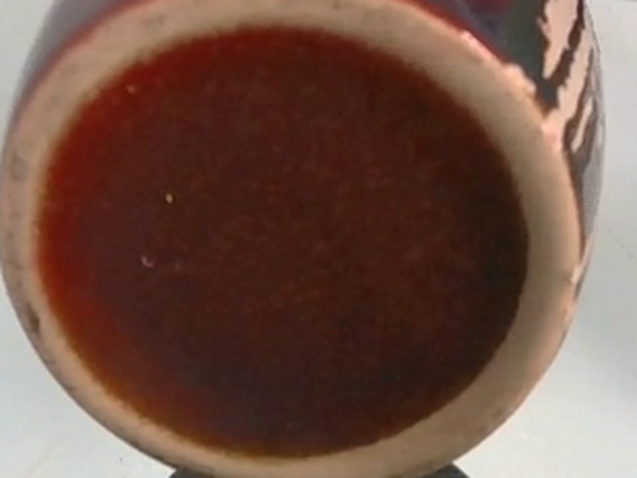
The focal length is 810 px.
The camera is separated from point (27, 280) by 0.08 m.
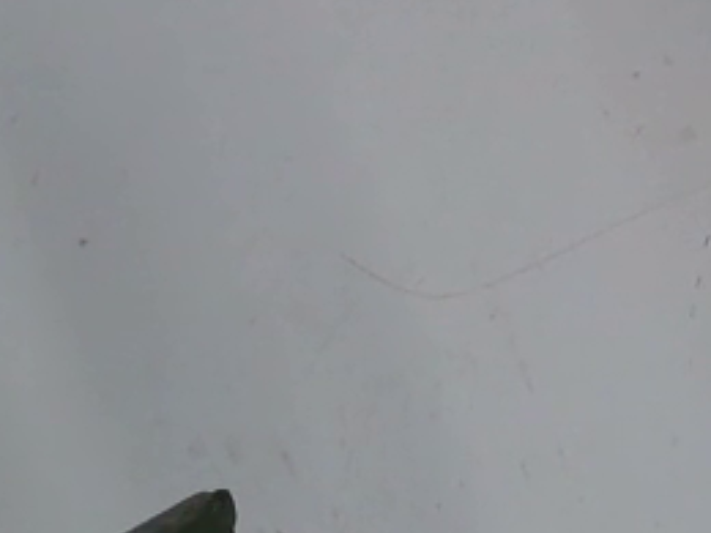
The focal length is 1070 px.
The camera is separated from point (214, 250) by 0.40 m.
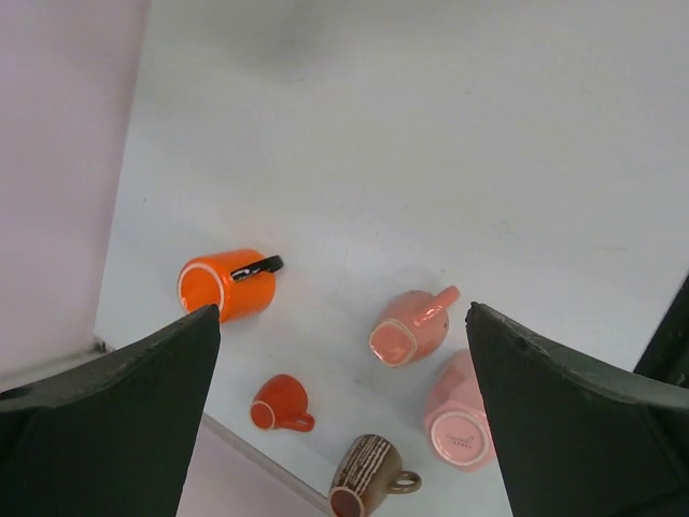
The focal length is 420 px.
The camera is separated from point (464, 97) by 0.41 m.
